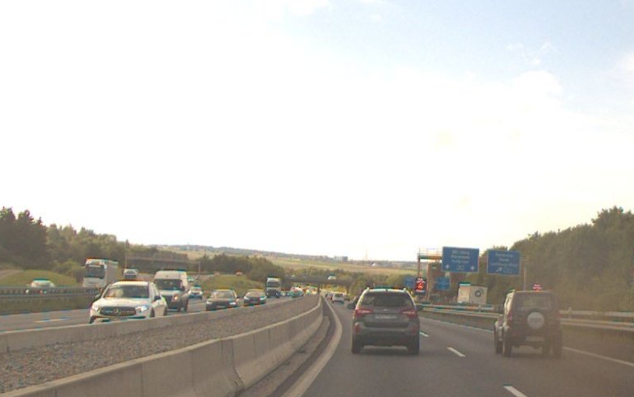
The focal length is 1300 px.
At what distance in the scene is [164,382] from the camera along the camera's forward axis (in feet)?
47.6

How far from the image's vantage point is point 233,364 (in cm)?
2131

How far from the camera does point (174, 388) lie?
1518 centimetres

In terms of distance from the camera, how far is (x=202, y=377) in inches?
687

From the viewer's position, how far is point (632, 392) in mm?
21067
